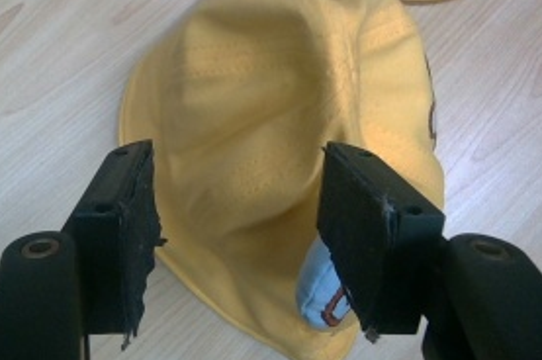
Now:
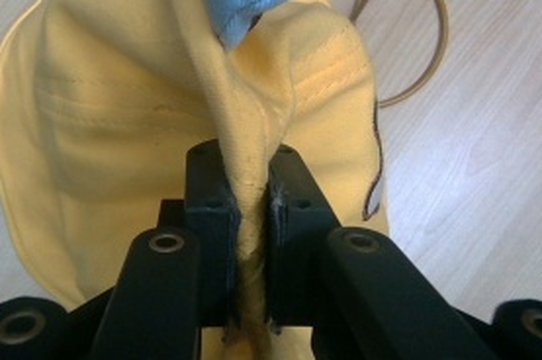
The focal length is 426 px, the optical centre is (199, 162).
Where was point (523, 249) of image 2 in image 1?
out of view
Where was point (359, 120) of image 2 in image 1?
moved
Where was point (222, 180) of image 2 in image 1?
moved
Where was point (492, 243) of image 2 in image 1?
out of view
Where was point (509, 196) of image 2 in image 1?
out of view
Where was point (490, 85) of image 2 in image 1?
out of view
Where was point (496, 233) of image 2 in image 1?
out of view
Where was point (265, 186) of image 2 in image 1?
moved
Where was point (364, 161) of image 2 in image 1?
moved
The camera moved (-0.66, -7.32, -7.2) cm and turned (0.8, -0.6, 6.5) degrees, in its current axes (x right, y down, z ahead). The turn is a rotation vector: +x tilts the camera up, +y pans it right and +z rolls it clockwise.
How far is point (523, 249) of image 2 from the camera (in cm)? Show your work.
In image 1: out of view, so can't triangulate
Estimated depth ~ 33.1 cm
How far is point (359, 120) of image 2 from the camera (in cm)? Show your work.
In image 1: it moved, so can't triangulate
Estimated depth ~ 14.1 cm
